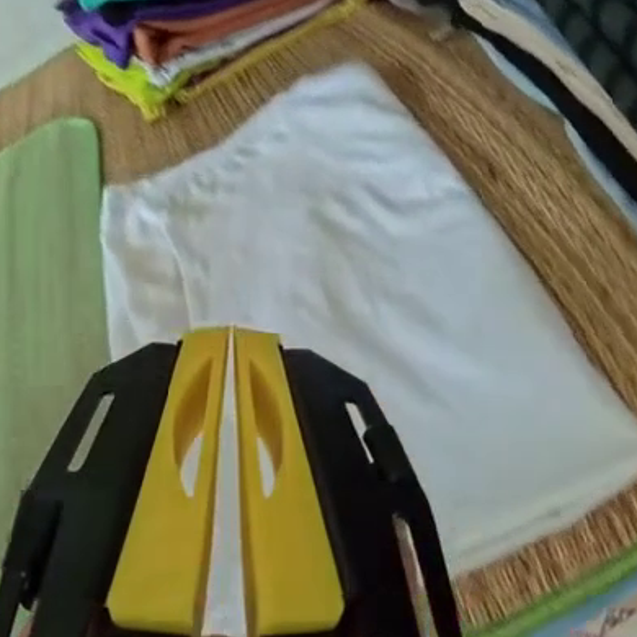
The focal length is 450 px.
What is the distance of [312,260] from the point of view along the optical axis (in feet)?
1.073

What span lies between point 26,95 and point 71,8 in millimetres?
241

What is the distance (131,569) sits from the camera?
0.189 feet

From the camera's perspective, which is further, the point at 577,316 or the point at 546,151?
the point at 546,151

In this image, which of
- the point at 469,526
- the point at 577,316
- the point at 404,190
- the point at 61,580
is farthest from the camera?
the point at 404,190

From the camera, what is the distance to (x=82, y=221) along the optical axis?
1.465 ft

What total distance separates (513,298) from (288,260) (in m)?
0.158

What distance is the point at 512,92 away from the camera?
1.282ft

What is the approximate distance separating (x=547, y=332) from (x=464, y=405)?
72mm

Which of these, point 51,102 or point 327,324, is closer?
point 327,324

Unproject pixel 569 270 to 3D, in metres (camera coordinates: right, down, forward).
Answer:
(0.175, -0.034, 0.296)

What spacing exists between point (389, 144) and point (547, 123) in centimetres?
14.8

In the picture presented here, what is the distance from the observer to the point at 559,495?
0.741 ft

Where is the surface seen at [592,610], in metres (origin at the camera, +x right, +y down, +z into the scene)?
(0.160, 0.153, 0.198)

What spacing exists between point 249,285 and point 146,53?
0.324 metres

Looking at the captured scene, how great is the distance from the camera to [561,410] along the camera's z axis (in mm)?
246

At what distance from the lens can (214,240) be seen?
0.361 metres

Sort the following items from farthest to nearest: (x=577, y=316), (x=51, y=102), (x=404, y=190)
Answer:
(x=51, y=102) > (x=404, y=190) > (x=577, y=316)

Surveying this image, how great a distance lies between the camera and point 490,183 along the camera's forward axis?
34.5 cm

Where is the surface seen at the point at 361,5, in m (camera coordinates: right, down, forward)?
(0.073, -0.407, 0.523)

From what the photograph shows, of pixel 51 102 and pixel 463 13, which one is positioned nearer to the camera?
pixel 463 13

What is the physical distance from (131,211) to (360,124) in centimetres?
22.4

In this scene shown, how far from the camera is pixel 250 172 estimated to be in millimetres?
392
